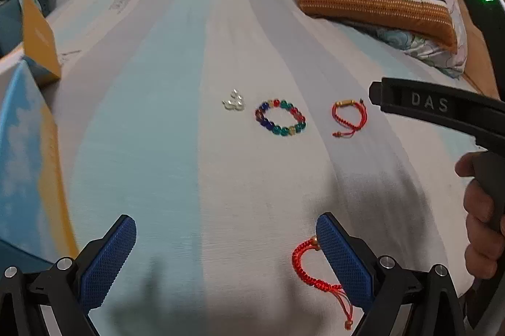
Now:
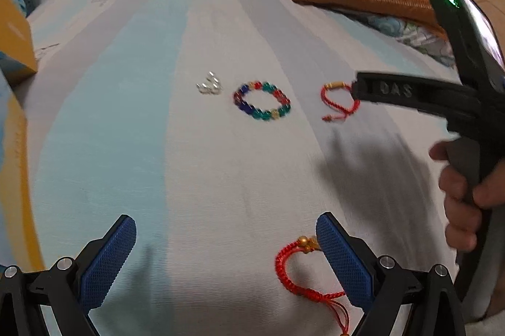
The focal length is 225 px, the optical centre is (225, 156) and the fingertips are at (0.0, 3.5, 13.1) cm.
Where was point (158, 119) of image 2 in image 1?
[189, 132]
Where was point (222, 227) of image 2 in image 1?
[248, 228]
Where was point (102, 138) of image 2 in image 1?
[136, 148]
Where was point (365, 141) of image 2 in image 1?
[370, 155]
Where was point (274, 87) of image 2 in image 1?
[291, 105]
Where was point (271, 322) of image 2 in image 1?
[283, 312]
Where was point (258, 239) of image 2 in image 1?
[278, 238]
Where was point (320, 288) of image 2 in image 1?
[328, 279]
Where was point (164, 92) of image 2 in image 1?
[192, 107]
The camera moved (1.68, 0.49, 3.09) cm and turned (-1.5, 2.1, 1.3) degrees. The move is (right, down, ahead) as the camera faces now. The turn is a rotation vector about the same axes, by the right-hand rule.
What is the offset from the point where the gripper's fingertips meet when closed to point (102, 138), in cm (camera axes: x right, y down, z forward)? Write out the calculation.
In image 1: (136, 148)
Lens distortion: too large to triangulate
Depth ≈ 20.4 cm
Right of the camera ≈ -12.5 cm
Down from the camera ≈ -1.8 cm
Offset = (right, down, depth) - fingertips = (-12.5, -1.8, 20.4) - (0.0, 3.5, 13.1) = (-12.5, -5.3, 7.3) cm
Would closing now pinch that exact spot? no
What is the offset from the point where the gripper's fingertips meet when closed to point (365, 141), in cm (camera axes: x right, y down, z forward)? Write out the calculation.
In image 1: (370, 155)
Lens distortion: too large to triangulate
Depth ≈ 22.1 cm
Right of the camera ≈ 16.0 cm
Down from the camera ≈ -1.7 cm
Offset = (right, down, depth) - fingertips = (16.0, -1.7, 22.1) - (0.0, 3.5, 13.1) = (16.0, -5.2, 9.0) cm
Would closing now pinch that exact spot? no
